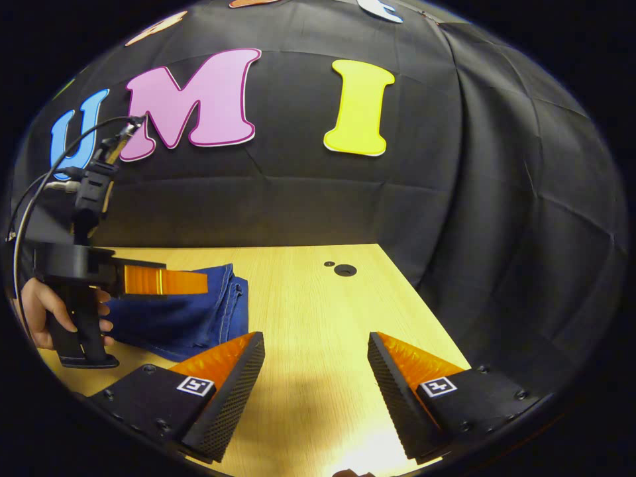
Who's farther from the camera here, the surface at (207, 381) or the surface at (410, 279)?
That would be the surface at (410, 279).
From this vantage point, how far off is the surface at (164, 372) (m)?
About 0.057 metres from the camera.
What's the z-distance of the surface at (311, 158) from the camera (m)?
It's about 0.468 metres away.
depth of the surface at (332, 142)
Measure in m.
Estimated at 0.447 metres.
Which of the two, the surface at (371, 390) or the surface at (325, 120), is further from the camera?
The surface at (325, 120) is the farther one.
Next, the distance between the surface at (207, 381) and the surface at (311, 158). Measure in m.
Straight line: 0.497 metres.
What's the 3D distance the surface at (371, 390) to the surface at (332, 142) (m)?
About 0.548 metres.
